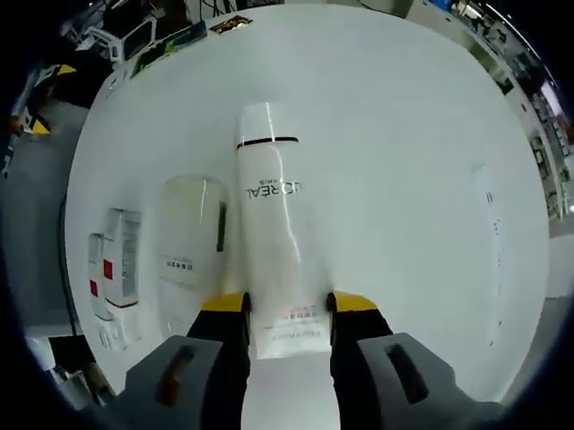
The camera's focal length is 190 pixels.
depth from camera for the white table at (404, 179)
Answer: approximately 13.6 cm
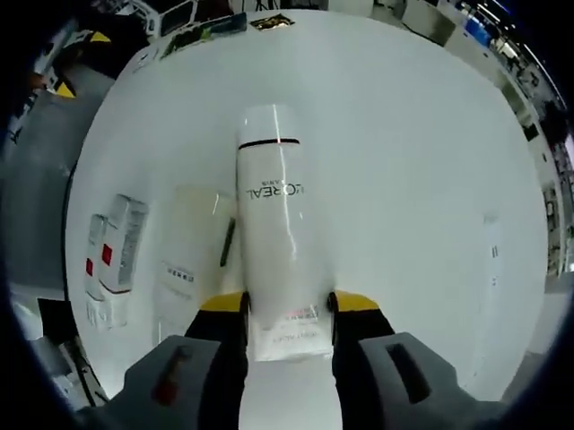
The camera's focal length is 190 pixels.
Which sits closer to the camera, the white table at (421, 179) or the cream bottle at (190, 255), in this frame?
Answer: the cream bottle
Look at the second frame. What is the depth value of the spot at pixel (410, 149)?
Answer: approximately 14.4 cm
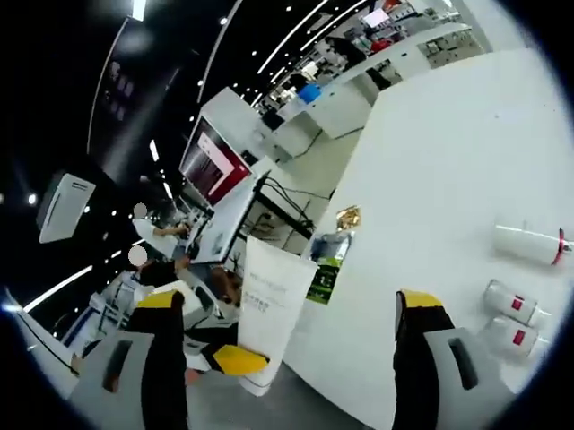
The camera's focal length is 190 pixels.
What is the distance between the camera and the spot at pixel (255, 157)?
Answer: approximately 422.2 cm
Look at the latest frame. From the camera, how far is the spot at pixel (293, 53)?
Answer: approximately 405.3 cm
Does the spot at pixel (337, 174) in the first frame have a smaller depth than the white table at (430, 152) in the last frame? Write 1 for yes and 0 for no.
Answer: 1
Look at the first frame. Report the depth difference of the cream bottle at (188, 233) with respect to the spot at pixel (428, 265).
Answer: approximately -2.7 cm
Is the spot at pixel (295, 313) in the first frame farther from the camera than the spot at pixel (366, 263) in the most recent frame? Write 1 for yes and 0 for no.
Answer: 0
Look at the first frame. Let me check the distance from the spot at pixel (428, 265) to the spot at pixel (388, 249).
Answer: approximately 4.5 cm
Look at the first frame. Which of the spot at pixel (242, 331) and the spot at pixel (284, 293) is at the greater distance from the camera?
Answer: the spot at pixel (284, 293)
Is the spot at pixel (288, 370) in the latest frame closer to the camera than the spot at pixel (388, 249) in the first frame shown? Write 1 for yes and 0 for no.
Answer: 0
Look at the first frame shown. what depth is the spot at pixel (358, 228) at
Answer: approximately 12.9 cm
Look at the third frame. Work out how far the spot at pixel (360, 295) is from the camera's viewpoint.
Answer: approximately 27.2 cm
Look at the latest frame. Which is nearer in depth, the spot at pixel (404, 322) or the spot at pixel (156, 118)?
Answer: the spot at pixel (404, 322)
